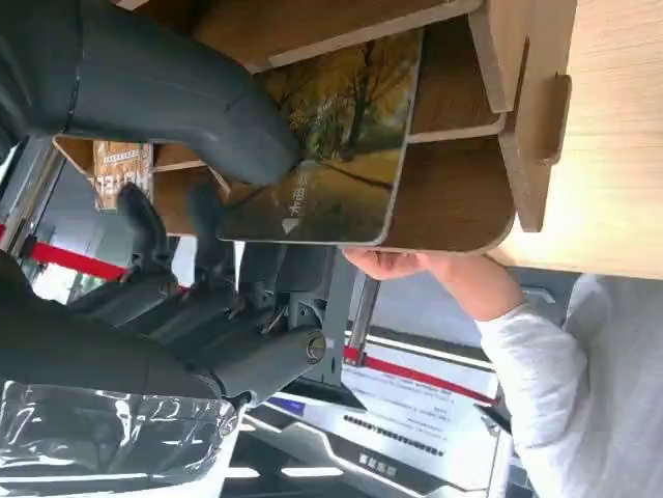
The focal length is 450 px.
Q: What's the range from the camera to the spot at [538, 365]? Tell me briefly.
A: Looks like 617 mm.
Q: Guess how far the spot at [507, 255] is from the lens. Tell me briefly.
A: Somewhere near 565 mm.
Q: Tell me if the spot at [469, 244] is farther away than the spot at [508, 319]. Return a boolean.
A: False
Q: distance from the spot at [598, 458] to the spot at [538, 365]? Tell me briefly.
A: That's roughly 145 mm.
Q: Hey, which is nearer the camera, the spot at [598, 458] or the spot at [601, 287]? Tell me briefly.
A: Going with the spot at [598, 458].
